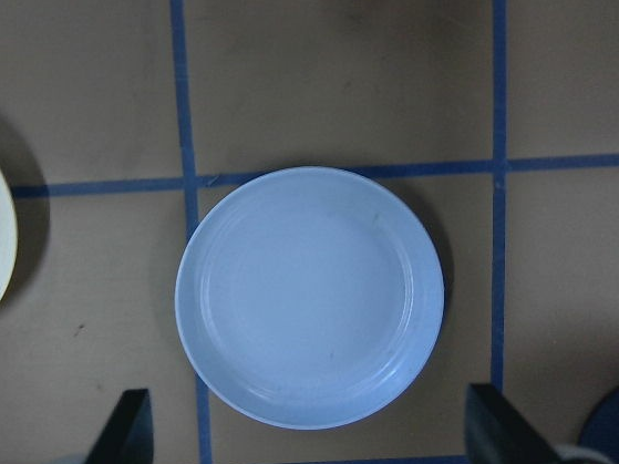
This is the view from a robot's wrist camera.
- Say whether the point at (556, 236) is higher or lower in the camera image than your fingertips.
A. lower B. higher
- B
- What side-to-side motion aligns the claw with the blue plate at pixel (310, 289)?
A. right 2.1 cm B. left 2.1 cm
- A
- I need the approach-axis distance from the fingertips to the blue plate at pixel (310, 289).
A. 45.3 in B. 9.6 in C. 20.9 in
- B
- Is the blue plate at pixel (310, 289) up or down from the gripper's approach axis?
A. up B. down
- B
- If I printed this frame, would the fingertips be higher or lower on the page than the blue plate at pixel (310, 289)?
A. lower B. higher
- A
